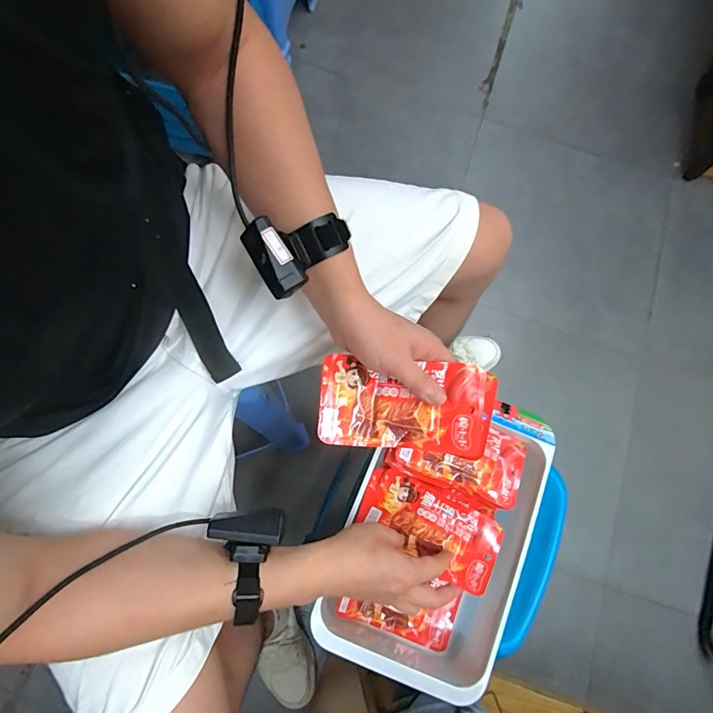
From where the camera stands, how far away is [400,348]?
43.2 centimetres

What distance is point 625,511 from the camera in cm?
108.6

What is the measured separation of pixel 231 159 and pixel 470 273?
13.69 inches

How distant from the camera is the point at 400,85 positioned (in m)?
1.463

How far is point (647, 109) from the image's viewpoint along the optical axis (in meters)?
1.536

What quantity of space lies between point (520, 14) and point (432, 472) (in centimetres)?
178.8

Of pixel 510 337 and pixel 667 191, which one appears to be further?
pixel 667 191

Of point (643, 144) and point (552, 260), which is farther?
point (643, 144)

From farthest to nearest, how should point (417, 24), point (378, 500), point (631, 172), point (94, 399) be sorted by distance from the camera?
point (417, 24) > point (631, 172) > point (378, 500) > point (94, 399)

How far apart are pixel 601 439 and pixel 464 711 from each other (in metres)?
0.756

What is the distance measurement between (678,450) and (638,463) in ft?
0.380

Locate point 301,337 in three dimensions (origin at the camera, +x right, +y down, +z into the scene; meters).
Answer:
(-0.065, -0.020, 0.507)

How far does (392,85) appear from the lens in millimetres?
1472

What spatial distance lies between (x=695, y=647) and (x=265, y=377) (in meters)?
1.218

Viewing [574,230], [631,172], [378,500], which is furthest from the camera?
[631,172]

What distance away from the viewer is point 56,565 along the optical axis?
0.336m

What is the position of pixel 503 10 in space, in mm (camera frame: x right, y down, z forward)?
(460, -1081, 1479)

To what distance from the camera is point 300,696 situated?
0.837 meters

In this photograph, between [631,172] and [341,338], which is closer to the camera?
[341,338]

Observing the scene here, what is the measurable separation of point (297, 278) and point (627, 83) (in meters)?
1.743

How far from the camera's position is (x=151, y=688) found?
372 millimetres

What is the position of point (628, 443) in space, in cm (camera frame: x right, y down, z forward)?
(70.0, 22.9, 112.0)

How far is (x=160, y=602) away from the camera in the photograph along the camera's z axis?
35.0cm
